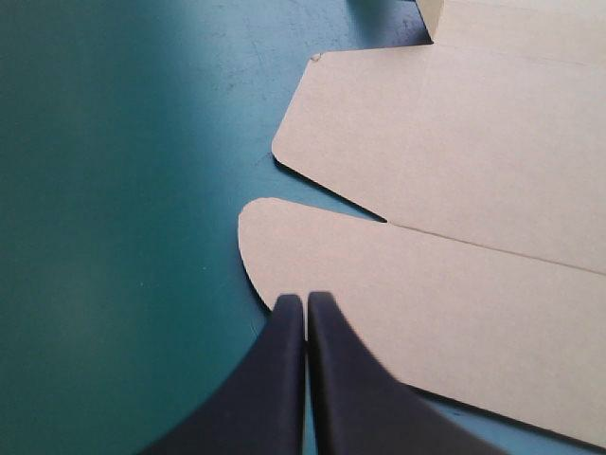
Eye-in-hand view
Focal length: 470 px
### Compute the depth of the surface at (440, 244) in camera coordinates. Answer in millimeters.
300 mm

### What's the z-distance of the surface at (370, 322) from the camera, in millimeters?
270 mm

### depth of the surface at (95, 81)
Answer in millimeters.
398 mm

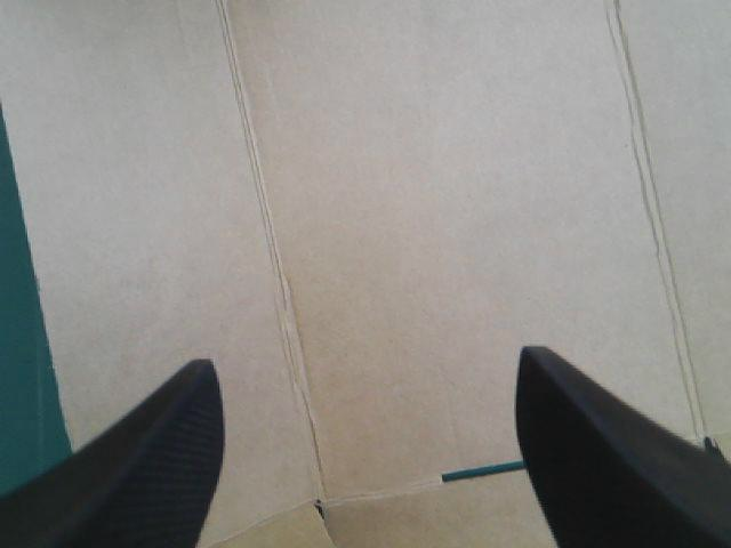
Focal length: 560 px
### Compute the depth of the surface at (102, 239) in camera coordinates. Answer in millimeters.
240 mm

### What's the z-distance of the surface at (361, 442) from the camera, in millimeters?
274 mm

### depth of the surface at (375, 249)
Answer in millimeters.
271 mm

